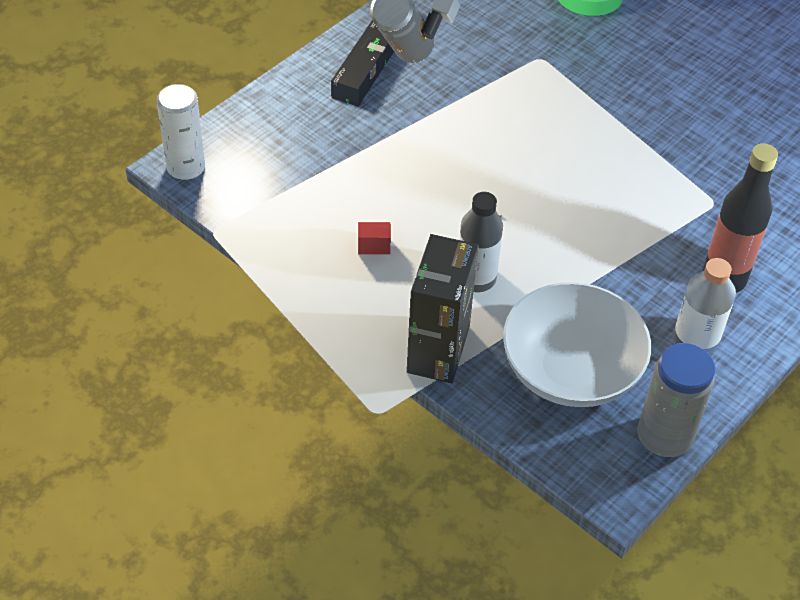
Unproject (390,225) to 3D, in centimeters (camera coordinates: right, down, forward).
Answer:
(-1.2, -9.8, 183.6)

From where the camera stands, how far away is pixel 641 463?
165.8cm

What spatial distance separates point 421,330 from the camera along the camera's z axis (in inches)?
65.16

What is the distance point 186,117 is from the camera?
1830mm

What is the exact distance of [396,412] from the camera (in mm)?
2763

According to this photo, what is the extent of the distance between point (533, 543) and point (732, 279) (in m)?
0.941

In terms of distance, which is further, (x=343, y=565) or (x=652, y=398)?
(x=343, y=565)

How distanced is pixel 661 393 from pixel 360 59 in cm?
73.2

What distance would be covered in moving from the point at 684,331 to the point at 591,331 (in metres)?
0.115

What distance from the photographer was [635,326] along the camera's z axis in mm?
1734

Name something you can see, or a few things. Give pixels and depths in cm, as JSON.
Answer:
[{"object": "can", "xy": [402, 28], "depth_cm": 167.5}]

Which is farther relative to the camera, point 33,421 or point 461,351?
point 33,421

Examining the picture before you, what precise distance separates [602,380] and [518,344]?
11.2cm

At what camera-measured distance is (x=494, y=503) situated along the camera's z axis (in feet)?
8.663

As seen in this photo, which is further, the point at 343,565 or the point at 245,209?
the point at 343,565

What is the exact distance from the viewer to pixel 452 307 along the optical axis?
5.269ft

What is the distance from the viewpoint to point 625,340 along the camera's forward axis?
174.4 cm

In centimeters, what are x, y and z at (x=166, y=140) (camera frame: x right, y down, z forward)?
(-31.1, -21.2, 186.7)
